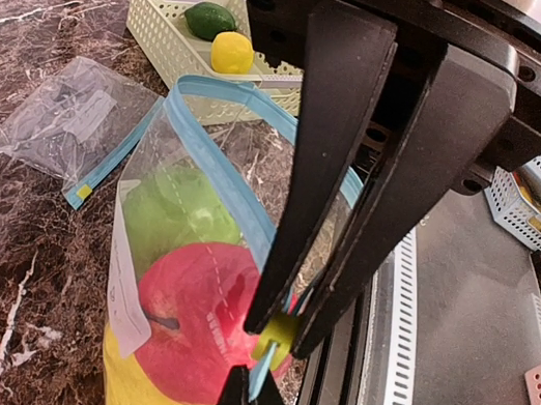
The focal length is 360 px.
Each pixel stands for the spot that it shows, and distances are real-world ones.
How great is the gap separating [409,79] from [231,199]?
0.233ft

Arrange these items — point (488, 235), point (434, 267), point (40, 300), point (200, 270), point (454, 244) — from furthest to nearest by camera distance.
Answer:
point (488, 235)
point (454, 244)
point (434, 267)
point (40, 300)
point (200, 270)

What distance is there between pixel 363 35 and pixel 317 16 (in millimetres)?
11

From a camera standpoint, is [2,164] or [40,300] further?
[2,164]

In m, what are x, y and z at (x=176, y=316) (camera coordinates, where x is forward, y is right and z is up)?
(0.137, -0.038, -0.047)

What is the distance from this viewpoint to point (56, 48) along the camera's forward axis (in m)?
0.395

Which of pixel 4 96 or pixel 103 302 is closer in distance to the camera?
pixel 103 302

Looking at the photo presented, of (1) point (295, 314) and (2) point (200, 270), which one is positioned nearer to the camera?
(1) point (295, 314)

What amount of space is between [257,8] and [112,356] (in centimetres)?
16.6

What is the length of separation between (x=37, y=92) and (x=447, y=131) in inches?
16.20

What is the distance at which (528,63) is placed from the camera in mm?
71

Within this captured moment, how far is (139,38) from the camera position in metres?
0.468

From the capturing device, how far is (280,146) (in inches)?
18.24

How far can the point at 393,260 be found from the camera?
0.415 meters

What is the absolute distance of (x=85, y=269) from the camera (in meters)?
0.251

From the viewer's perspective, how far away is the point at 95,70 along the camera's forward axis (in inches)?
14.77

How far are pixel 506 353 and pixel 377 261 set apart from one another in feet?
1.657

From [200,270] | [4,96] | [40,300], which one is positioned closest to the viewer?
[200,270]

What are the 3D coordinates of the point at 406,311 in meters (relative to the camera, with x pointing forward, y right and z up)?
(0.373, 0.156, -0.123)

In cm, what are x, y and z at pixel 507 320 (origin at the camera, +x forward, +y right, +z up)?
(45.2, 37.2, -18.5)

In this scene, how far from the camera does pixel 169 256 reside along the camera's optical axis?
0.490 ft

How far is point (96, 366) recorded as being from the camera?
0.693 feet

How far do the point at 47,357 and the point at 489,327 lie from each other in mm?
524
